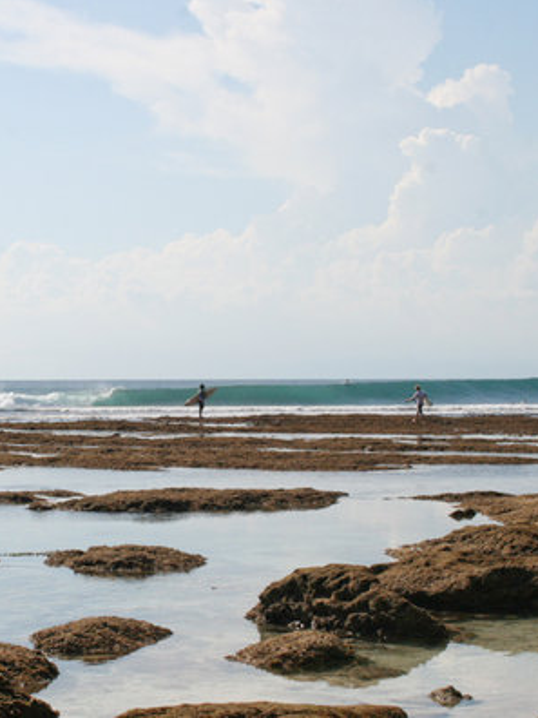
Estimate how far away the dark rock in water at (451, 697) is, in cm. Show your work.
Opposite edges: (428, 695), (473, 698)
Physical span ≈ 27.5 cm
Span in the image = √((473 − 428)² + (698 − 695)²) = 45 px
Focal length ≈ 1060 px
Depth = focal length × physical span ÷ span in the image = 1060 × 27.5 ÷ 45 = 647.8 cm
